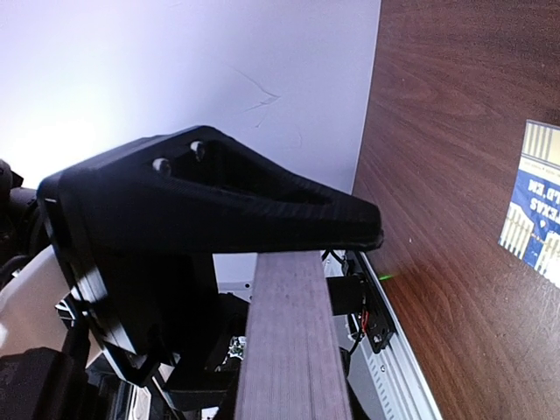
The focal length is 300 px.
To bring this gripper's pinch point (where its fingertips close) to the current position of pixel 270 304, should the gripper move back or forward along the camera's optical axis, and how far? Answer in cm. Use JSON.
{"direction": "back", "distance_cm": 1.7}

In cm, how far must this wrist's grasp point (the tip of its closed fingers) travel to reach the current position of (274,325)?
3.4

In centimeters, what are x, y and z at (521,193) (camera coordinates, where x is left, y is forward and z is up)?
(-15.9, 15.5, 0.9)

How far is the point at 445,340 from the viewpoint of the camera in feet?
0.829

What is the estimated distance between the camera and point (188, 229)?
7.9cm

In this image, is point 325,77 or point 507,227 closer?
point 507,227

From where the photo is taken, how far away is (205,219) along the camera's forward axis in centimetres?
8.0

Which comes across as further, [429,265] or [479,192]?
[429,265]

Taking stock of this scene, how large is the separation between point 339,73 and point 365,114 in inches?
3.45

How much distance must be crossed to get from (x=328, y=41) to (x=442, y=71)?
24.0cm

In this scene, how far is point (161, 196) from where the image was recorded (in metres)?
0.076

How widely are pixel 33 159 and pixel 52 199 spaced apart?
64.0 cm

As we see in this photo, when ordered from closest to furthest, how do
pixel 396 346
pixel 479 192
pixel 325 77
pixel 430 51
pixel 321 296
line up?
pixel 321 296 < pixel 479 192 < pixel 430 51 < pixel 396 346 < pixel 325 77

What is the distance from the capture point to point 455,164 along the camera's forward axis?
0.826ft

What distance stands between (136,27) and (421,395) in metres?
0.670

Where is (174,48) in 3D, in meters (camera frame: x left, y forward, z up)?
(0.182, 0.421, 0.264)

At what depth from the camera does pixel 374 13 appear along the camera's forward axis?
1.332 feet

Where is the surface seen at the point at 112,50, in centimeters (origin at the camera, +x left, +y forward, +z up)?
(29.5, 40.1, 27.0)

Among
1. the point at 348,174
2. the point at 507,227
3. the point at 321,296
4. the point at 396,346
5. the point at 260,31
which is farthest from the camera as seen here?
the point at 348,174

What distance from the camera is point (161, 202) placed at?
0.076 m

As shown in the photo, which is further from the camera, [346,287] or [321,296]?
[346,287]

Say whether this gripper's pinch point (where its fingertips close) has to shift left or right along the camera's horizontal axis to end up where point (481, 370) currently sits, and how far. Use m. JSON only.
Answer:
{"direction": "right", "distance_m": 0.172}

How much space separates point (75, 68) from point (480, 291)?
665 millimetres

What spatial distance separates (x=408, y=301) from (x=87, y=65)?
0.629 meters

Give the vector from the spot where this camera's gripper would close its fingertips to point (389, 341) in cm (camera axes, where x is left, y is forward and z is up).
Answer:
(-14.7, 27.9, -13.4)

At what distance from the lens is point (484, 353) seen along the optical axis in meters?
0.195

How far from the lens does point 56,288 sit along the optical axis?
9.2 centimetres
